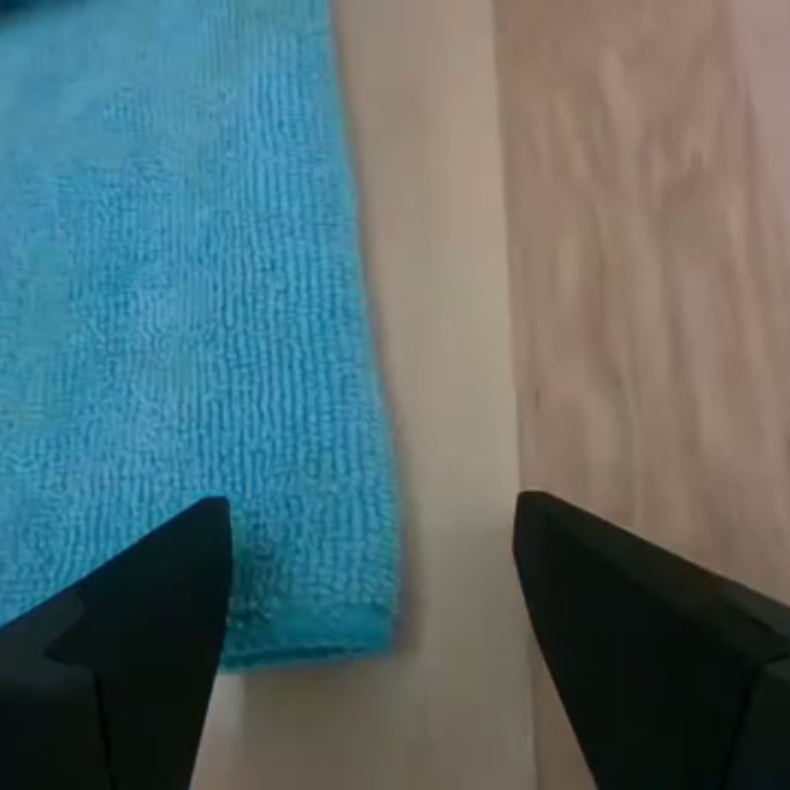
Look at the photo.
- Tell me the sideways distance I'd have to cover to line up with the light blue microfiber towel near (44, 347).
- 6.2 cm left
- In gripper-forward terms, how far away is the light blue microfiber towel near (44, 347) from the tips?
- About 4.1 cm
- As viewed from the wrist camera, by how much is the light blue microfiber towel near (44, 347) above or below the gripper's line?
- 1.7 cm up
